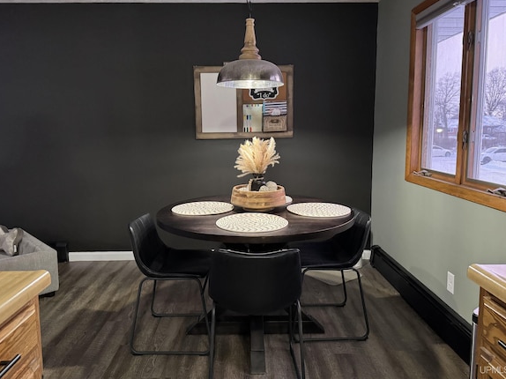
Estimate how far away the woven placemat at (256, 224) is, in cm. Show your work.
Edge pixels: (215, 222), (288, 222)
Real span ≈ 39.4 cm
Span in pixels = 288 - 215 = 73 px
Focal length ≈ 360 px
Distance = focal length × real span / span in pixels = 360 × 39.4 / 73 = 194.3 cm
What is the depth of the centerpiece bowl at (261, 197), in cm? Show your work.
Edge pixels: (230, 197), (285, 199)
Real span ≈ 34.8 cm
Span in pixels = √((285 - 230)² + (199 - 197)²) = 55 px
Distance = focal length × real span / span in pixels = 360 × 34.8 / 55 = 227.8 cm
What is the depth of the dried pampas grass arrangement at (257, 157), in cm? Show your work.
Edge pixels: (236, 157), (280, 157)
Real span ≈ 27.7 cm
Span in pixels = 280 - 236 = 44 px
Distance = focal length × real span / span in pixels = 360 × 27.7 / 44 = 226.6 cm
